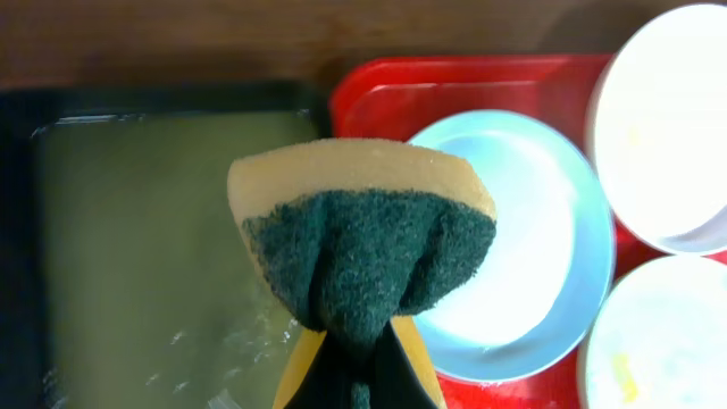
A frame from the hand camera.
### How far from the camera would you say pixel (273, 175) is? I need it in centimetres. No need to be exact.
7 centimetres

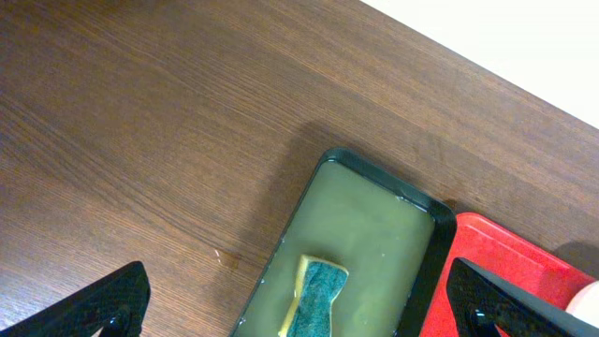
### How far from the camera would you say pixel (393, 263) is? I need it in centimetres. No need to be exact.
38 centimetres

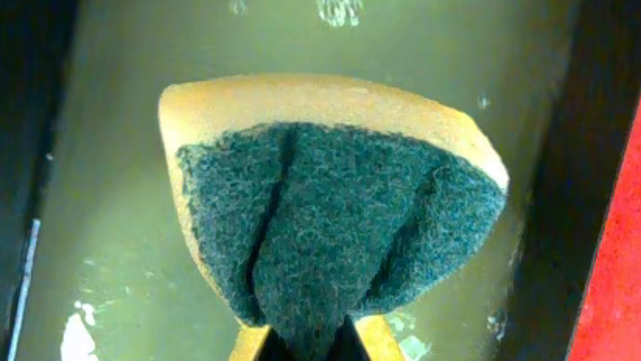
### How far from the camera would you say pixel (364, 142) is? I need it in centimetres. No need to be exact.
7 centimetres

